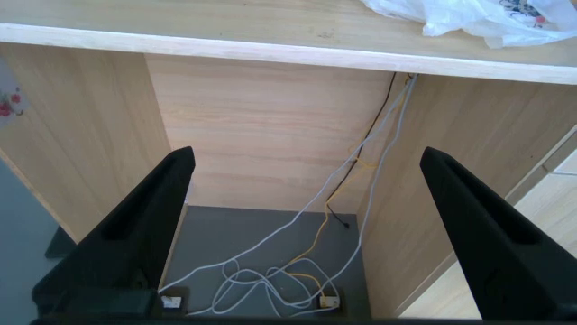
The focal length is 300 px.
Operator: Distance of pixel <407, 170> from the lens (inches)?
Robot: ~33.1 inches
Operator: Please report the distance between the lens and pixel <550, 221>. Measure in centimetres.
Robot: ~48.4 centimetres
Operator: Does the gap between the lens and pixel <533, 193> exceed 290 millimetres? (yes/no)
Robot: yes
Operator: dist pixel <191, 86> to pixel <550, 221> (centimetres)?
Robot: ~87.7 centimetres
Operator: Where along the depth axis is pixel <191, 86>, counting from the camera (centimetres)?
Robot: ~88.7 centimetres
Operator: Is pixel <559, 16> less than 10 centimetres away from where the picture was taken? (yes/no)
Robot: no
